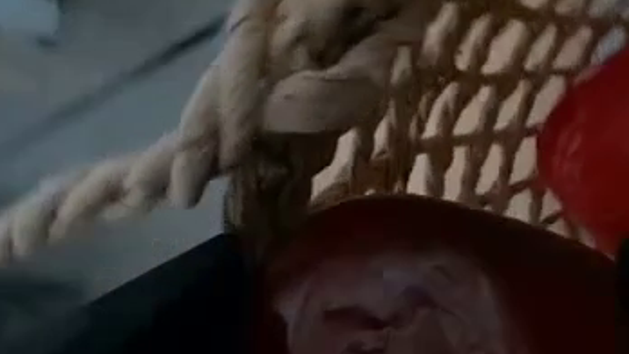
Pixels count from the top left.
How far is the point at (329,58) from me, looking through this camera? 88 millimetres.
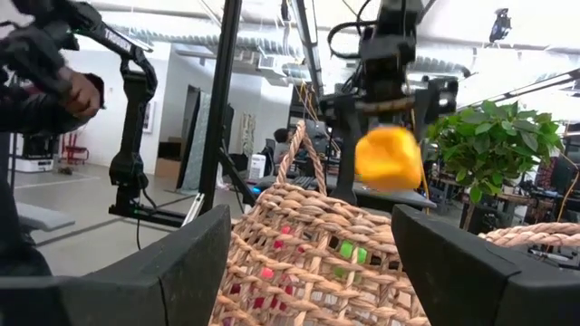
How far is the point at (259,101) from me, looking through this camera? 5595 millimetres.
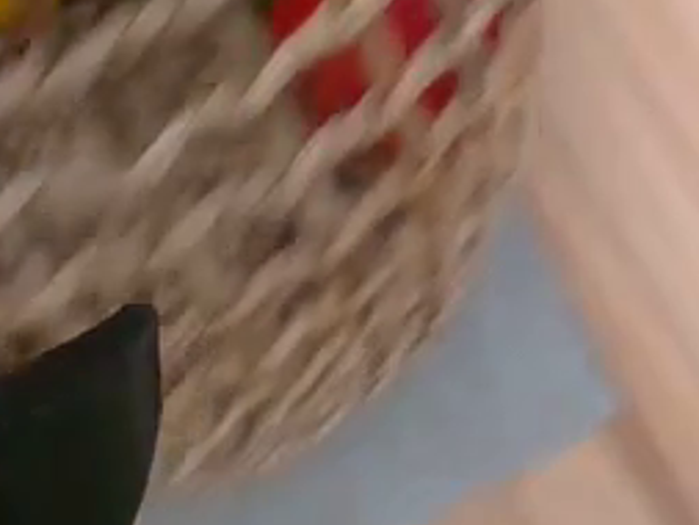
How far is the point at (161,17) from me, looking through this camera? 137 millimetres.
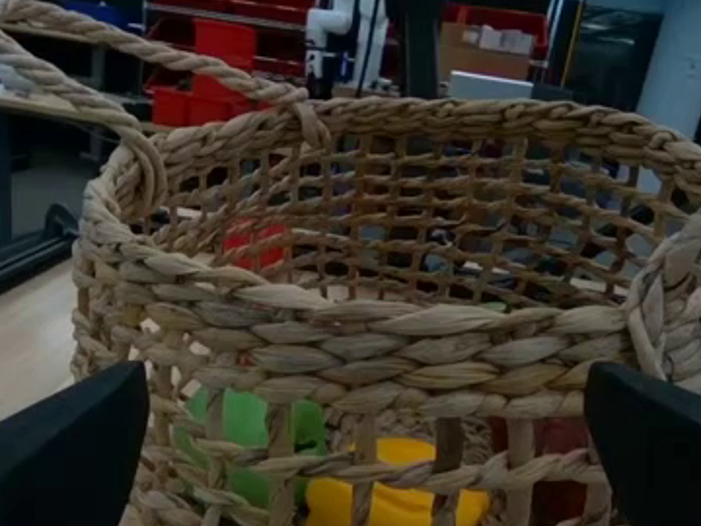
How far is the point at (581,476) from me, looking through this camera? 172 millimetres.
